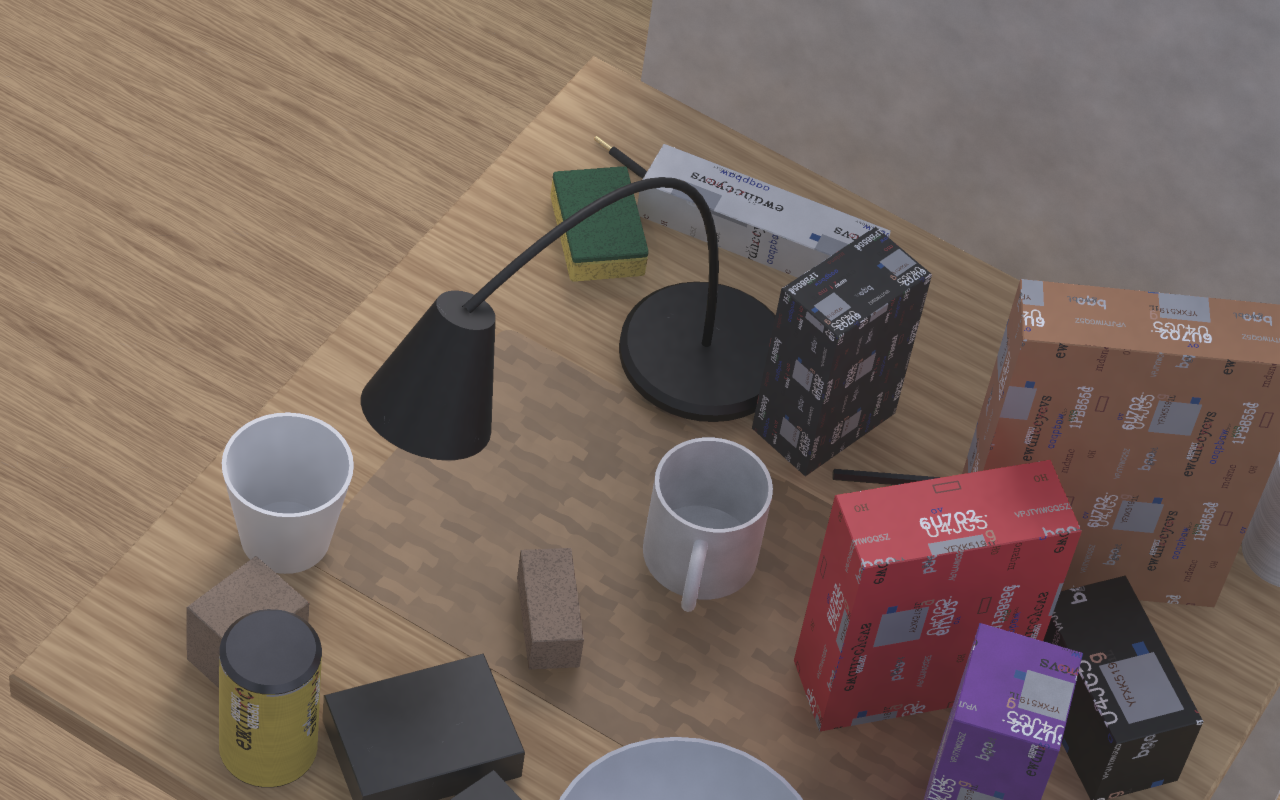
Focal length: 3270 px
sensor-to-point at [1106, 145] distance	2.56 m.
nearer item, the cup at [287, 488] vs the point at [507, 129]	The cup at [287, 488].
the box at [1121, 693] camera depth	2.21 m.
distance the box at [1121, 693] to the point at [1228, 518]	0.16 m.
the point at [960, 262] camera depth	2.54 m.
